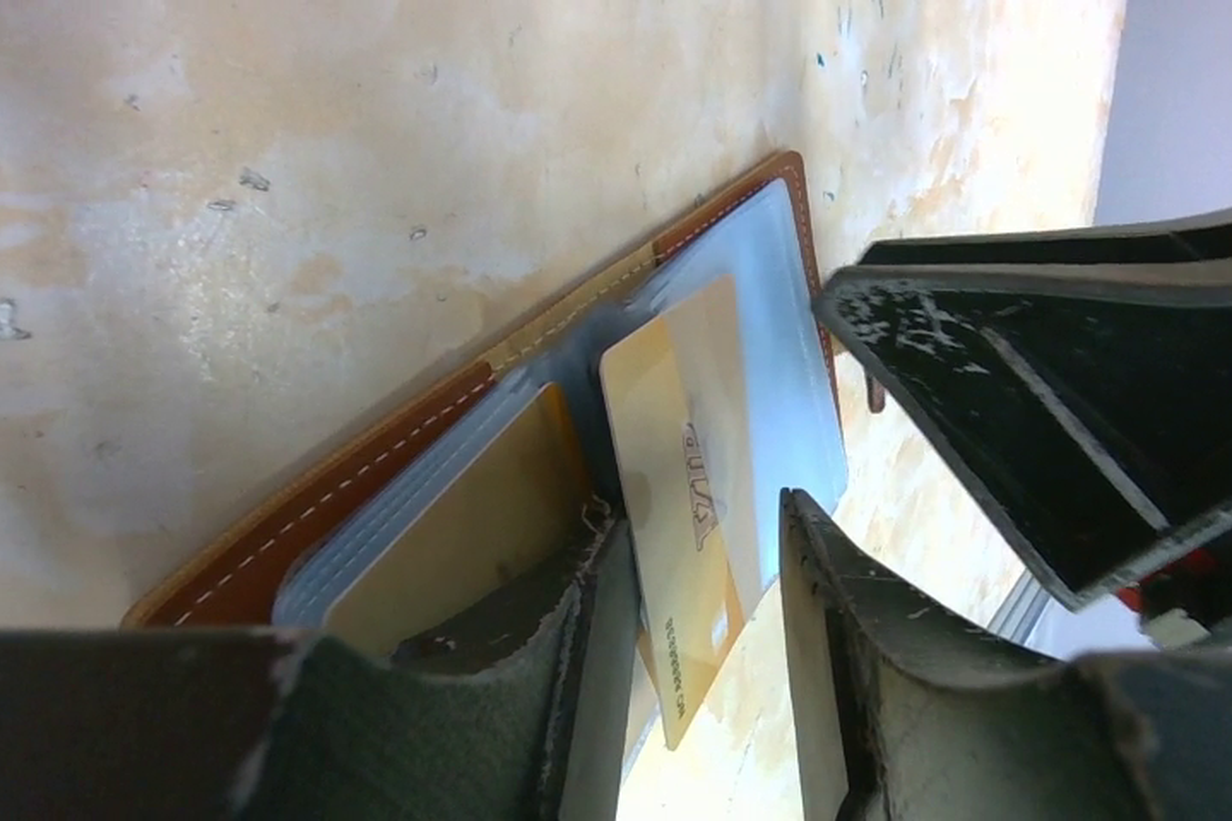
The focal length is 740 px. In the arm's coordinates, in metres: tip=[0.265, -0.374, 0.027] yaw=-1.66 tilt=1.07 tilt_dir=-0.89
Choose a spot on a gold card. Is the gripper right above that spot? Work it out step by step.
Gold card: at (687, 580)
Where the gripper would land: (689, 501)
Error right in the picture ≈ 0.000 m
Error up in the picture ≈ -0.017 m
Picture right, in the arm's axes = (cos(yaw), sin(yaw)) = (cos(-1.66), sin(-1.66)) = (-0.089, -0.996)
Picture up, in the arm's axes = (-sin(yaw), cos(yaw)) = (0.996, -0.089)
Move = error right × picture right + error up × picture up = 0.000 × (-0.089, -0.996) + (-0.017) × (0.996, -0.089) = (-0.017, 0.002) m
New position = tip + move = (0.265, -0.374) + (-0.017, 0.002) = (0.248, -0.372) m
Distance to move = √((-0.017)² + 0.002²) = 0.017 m
Lined up (within 0.02 m)? 0.017 < 0.02, so yes
